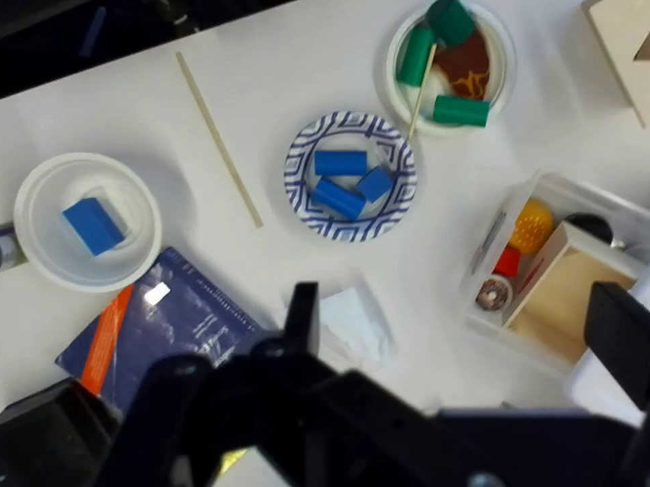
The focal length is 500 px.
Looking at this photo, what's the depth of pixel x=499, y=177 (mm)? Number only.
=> 601
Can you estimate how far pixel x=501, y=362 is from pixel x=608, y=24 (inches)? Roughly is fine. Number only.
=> 16
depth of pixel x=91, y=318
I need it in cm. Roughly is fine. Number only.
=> 64
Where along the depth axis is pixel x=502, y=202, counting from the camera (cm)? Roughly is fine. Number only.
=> 61
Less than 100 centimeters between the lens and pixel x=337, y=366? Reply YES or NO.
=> YES
